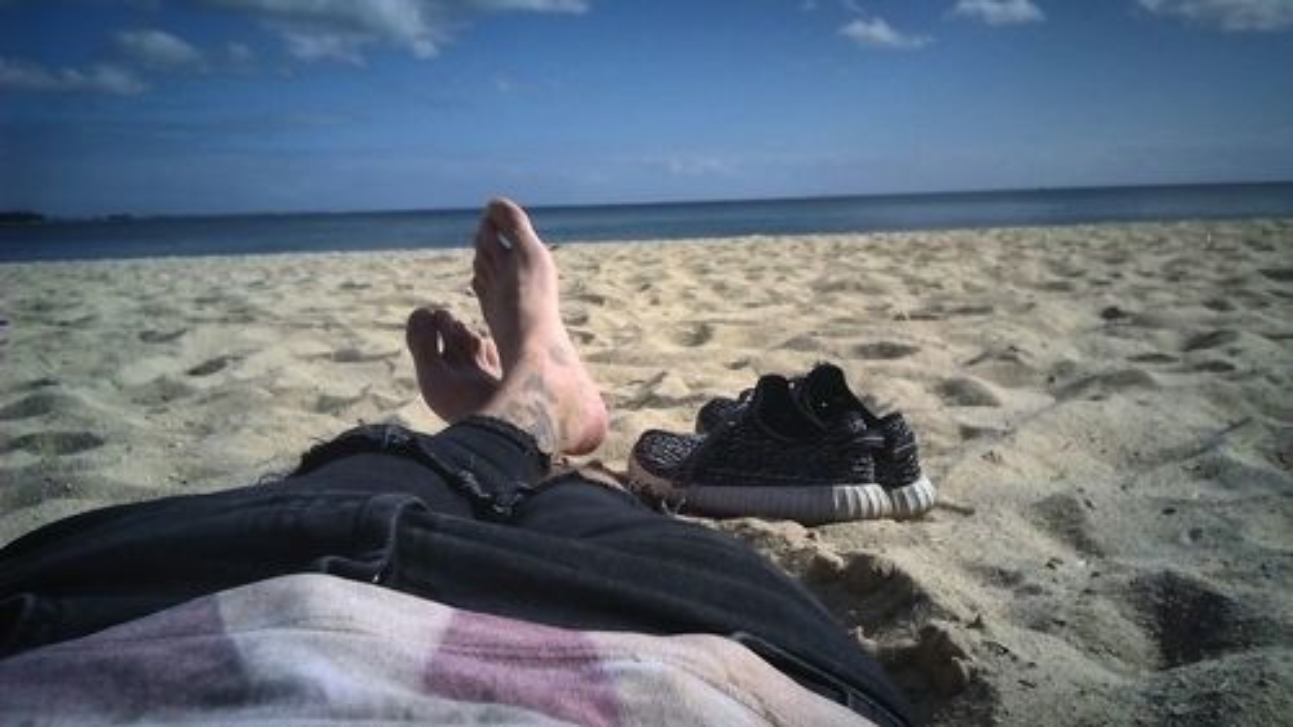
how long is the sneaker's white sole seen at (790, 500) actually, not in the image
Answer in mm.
around 286 mm
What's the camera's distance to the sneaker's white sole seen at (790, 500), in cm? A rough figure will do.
Approximately 115 cm.
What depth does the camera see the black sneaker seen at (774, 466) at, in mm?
1177 mm from the camera.
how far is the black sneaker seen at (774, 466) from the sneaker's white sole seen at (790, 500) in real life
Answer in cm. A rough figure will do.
It comes to 4 cm.
